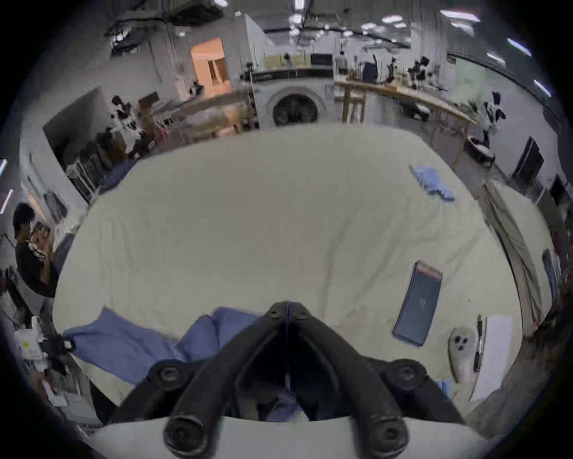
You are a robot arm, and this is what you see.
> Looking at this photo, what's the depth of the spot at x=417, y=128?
approximately 236.2cm
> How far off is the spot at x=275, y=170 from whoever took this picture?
approximately 52.9cm
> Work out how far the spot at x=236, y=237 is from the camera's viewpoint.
approximately 39.1cm
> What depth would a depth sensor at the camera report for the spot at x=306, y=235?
approximately 37.4cm
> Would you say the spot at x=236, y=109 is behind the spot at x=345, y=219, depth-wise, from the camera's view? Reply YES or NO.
YES
